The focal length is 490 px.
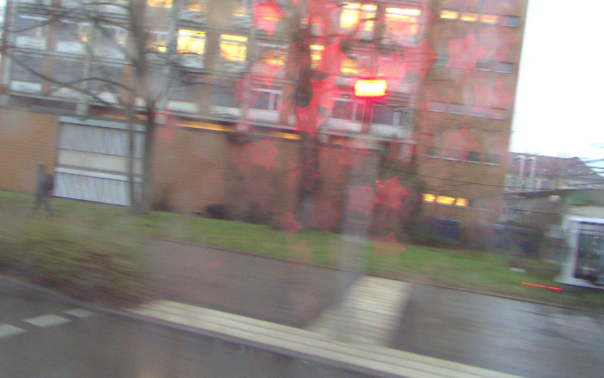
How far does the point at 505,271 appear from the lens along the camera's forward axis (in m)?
15.2

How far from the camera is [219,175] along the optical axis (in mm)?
27874

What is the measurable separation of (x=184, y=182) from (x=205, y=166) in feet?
4.89

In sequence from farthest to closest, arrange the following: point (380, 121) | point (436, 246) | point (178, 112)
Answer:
point (178, 112) > point (436, 246) > point (380, 121)

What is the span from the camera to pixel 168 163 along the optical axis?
27.9 meters

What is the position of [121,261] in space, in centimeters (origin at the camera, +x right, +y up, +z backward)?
(-261, -100, -686)

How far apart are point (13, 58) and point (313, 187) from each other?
38.1ft

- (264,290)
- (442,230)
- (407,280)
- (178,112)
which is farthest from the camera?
(178,112)

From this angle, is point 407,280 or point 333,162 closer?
point 407,280

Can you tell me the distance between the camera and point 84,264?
21.7 feet

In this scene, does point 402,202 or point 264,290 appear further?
point 402,202

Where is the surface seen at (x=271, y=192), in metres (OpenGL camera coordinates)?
(-1.73, -0.20, -27.83)

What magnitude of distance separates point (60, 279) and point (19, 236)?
3.05 ft

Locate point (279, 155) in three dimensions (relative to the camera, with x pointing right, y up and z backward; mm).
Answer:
(-1297, 1793, -27885)

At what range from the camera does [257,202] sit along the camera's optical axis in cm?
2470

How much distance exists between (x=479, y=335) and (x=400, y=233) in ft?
51.5

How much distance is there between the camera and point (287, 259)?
12.6 m

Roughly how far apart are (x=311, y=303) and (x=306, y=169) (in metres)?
10.8

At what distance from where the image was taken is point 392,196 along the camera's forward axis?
24.5 metres

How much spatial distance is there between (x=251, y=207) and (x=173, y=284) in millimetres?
19674

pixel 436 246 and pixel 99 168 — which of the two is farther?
pixel 99 168

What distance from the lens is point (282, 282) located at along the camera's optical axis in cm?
955

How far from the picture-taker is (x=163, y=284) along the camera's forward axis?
25.8 ft
